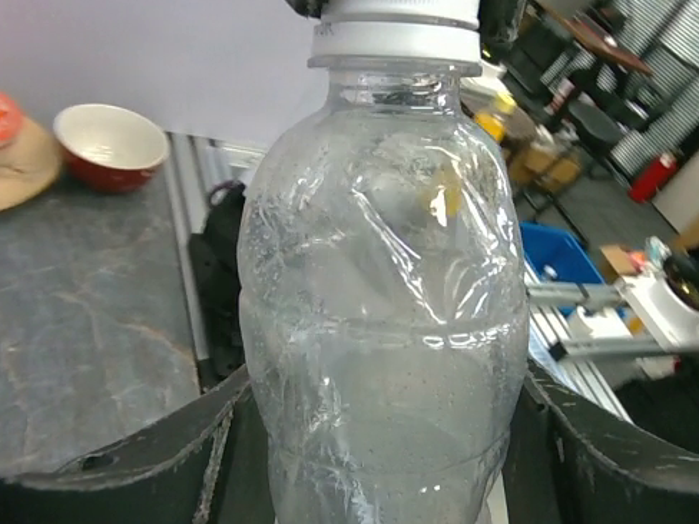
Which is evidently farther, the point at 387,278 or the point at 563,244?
the point at 563,244

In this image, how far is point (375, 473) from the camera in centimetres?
9.3

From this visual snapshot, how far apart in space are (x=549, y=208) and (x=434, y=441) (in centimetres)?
326.2

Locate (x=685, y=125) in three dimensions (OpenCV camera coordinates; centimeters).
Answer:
(232.8, -95.3, 369.2)

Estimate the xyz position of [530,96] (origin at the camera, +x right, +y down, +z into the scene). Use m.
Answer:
(1.417, -1.295, 4.295)

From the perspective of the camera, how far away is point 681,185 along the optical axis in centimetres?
375.7

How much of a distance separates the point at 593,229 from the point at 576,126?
796mm

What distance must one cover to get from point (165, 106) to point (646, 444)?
79.3 cm

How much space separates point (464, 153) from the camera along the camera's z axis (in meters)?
0.09

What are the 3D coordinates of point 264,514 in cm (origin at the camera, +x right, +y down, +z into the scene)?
(-1.6, 4.7, 10.4)

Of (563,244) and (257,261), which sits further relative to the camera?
(563,244)

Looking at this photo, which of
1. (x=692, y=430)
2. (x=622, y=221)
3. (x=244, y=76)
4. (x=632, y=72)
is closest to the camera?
(x=692, y=430)

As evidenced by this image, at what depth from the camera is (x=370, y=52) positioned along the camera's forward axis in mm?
94

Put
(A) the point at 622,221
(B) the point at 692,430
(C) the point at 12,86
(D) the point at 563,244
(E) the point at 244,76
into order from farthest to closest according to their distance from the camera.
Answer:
(A) the point at 622,221
(D) the point at 563,244
(E) the point at 244,76
(C) the point at 12,86
(B) the point at 692,430

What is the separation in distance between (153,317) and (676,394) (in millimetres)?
882

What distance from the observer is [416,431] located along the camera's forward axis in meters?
0.09

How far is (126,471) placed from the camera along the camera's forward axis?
0.09 meters

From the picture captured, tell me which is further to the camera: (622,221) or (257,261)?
(622,221)

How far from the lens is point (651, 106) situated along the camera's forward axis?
11.789 feet

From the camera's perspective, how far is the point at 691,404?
928mm

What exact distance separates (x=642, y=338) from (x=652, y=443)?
3.093 ft

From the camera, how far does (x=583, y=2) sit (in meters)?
1.02

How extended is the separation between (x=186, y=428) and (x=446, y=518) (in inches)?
1.91
